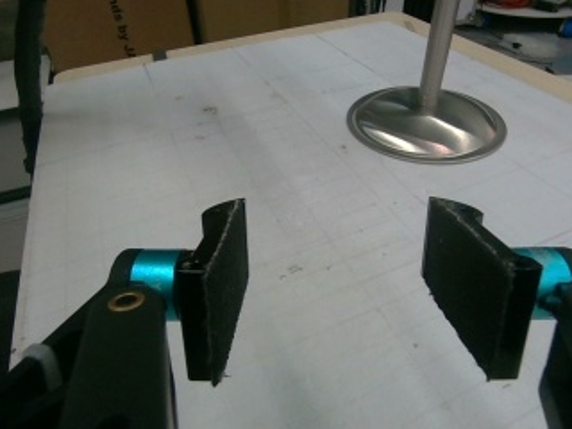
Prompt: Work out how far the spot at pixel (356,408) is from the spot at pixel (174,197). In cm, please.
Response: 20.4

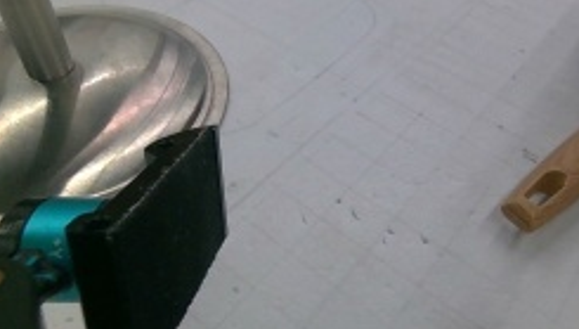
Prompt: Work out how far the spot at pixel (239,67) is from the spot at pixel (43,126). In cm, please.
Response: 9.4

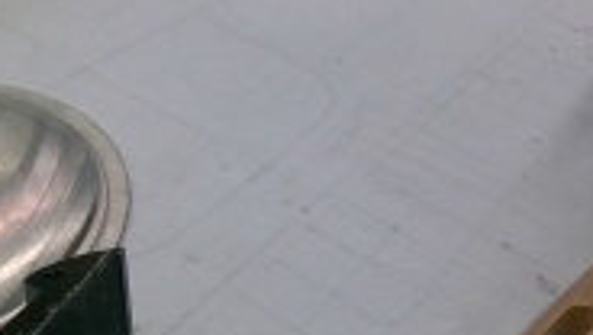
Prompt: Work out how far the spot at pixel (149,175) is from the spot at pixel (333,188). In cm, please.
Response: 6.9

